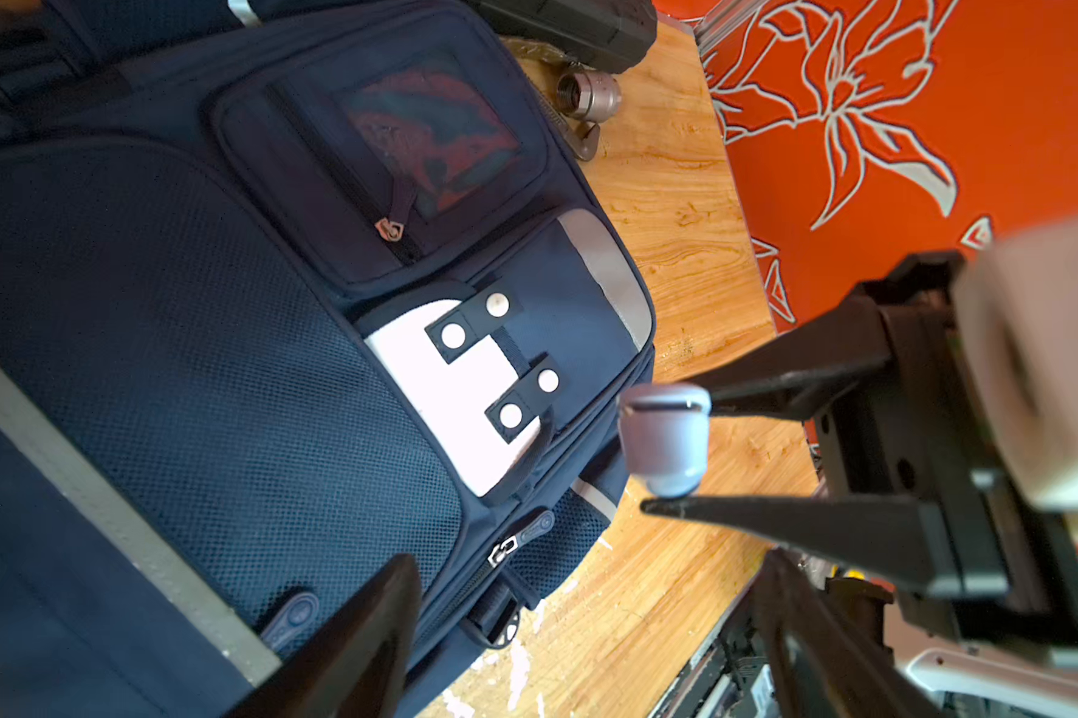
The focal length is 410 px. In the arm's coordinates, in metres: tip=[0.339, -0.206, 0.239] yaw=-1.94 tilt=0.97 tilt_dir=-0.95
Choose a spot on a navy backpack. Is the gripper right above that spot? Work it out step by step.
Navy backpack: pixel (323, 309)
Spot straight below the gripper: (393, 521)
Offset right in the picture: about -0.045 m
Offset up in the picture: about 0.097 m
Picture right, in the arm's axes = (cos(yaw), sin(yaw)) = (cos(-1.94), sin(-1.94)) = (-0.361, -0.933)
Picture up, in the arm's axes = (-sin(yaw), cos(yaw)) = (0.933, -0.361)
Move = offset right * picture right + offset up * picture up = -0.045 * (-0.361, -0.933) + 0.097 * (0.933, -0.361) = (0.107, 0.007) m
Target = tip + move = (0.339, -0.206) + (0.107, 0.007) = (0.446, -0.199) m
Distance to move = sqrt(0.107^2 + 0.007^2) = 0.107 m
Lined up (within 0.02 m)? 0.107 >= 0.02, so no
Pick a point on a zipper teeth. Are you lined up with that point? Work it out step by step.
Zipper teeth: pixel (404, 248)
Spot straight below the gripper: (393, 521)
Offset right in the picture: about -0.010 m, after correcting for the viewing angle (in raw pixels, the point is right of the landing spot)
Offset up in the picture: about 0.142 m
Picture right, in the arm's axes = (cos(yaw), sin(yaw)) = (cos(-1.94), sin(-1.94)) = (-0.361, -0.933)
Picture up, in the arm's axes = (-sin(yaw), cos(yaw)) = (0.933, -0.361)
Move = offset right * picture right + offset up * picture up = -0.010 * (-0.361, -0.933) + 0.142 * (0.933, -0.361) = (0.136, -0.042) m
Target = tip + move = (0.339, -0.206) + (0.136, -0.042) = (0.475, -0.248) m
Distance to move = sqrt(0.136^2 + (-0.042)^2) = 0.142 m
Lined up (within 0.02 m)? 0.142 >= 0.02, so no
